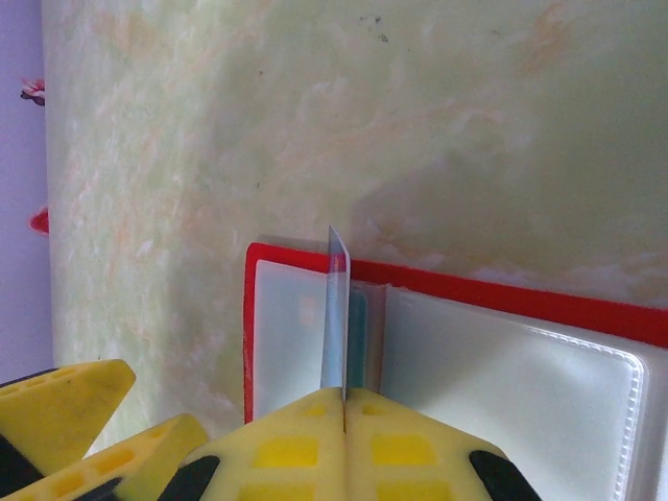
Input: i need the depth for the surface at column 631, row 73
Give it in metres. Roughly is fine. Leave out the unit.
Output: 0.08
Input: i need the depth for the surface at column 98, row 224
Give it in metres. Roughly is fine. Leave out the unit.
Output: 0.34
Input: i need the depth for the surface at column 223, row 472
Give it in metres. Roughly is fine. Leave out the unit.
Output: 0.06
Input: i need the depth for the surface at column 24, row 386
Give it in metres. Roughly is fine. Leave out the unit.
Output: 0.19
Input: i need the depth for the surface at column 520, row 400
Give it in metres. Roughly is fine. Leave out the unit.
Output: 0.09
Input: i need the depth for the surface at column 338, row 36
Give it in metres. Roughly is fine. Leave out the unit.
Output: 0.14
